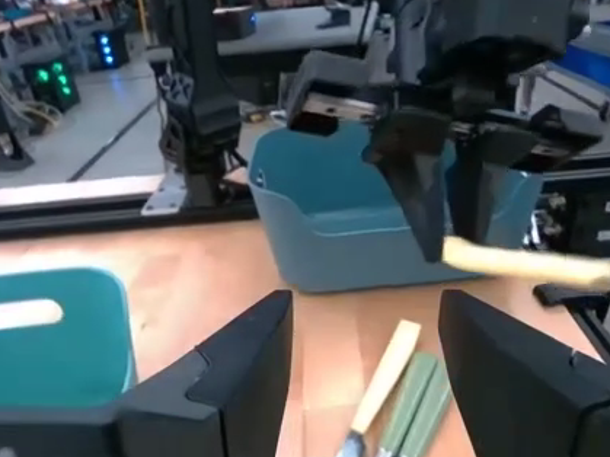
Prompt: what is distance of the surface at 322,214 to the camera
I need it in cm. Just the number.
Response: 58.4

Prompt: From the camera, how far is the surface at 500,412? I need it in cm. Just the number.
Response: 7.7

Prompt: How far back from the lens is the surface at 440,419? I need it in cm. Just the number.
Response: 32.2

